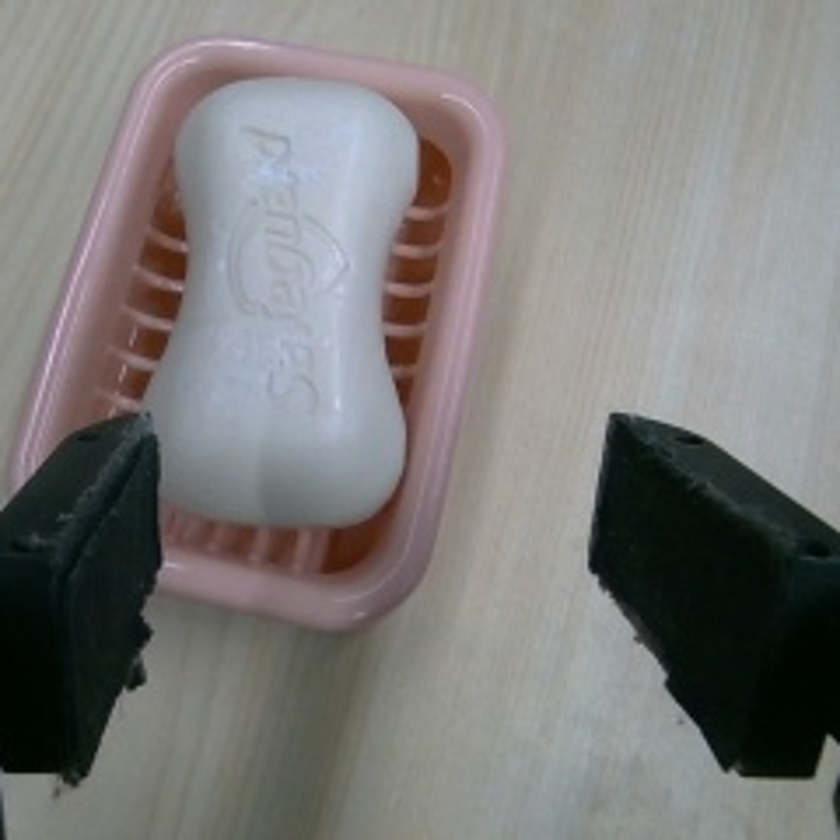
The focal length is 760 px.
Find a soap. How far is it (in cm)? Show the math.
Pixel: (288, 316)
Edges: (270, 527), (291, 80)
Apparent size = sqrt((291 - 270)**2 + (527 - 80)**2) = 447 px
Real size ~ 8.8 cm
Distance from the camera = focal length * real size / apparent size = 760 * 8.8 / 447 = 15.0 cm
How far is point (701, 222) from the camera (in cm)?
18.9
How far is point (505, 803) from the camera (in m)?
0.161
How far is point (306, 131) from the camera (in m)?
0.146
